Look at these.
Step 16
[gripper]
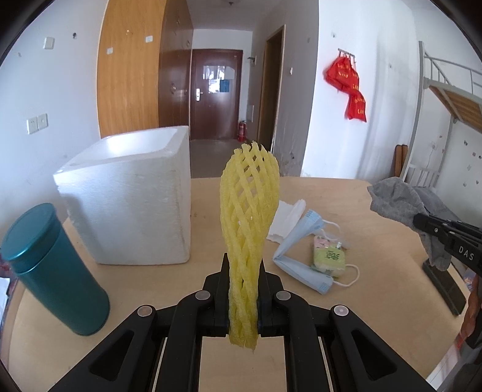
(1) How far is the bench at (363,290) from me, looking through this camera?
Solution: It's about 212mm away.
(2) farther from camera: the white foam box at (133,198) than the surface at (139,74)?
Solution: No.
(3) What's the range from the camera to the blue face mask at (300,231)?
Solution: It's 239mm away.
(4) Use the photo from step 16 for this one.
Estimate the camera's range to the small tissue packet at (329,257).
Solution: Estimated at 237mm.
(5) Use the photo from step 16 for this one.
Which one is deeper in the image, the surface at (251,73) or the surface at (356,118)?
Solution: It's the surface at (251,73).
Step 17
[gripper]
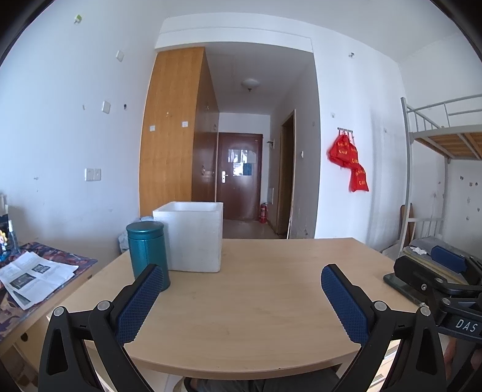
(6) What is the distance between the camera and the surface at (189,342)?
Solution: It's about 213mm away.
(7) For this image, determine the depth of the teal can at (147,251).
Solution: I'd say 326mm.
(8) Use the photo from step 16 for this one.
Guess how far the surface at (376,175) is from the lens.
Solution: Around 1881mm.
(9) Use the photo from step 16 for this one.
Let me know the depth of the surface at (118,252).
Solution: It's about 217mm away.
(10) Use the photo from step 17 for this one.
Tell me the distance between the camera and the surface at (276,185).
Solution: 3533mm from the camera.
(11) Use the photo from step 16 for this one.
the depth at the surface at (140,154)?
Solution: Somewhere near 174mm.
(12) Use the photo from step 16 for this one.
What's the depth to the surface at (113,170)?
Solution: Somewhere near 163mm.
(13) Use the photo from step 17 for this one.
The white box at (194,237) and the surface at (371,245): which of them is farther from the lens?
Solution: Probably the surface at (371,245).
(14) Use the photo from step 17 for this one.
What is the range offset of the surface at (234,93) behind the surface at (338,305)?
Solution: Around 3008mm, I think.
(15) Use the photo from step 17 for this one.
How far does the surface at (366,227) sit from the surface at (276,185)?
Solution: 1952mm
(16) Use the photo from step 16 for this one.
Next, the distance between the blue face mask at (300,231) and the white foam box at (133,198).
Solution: 209mm
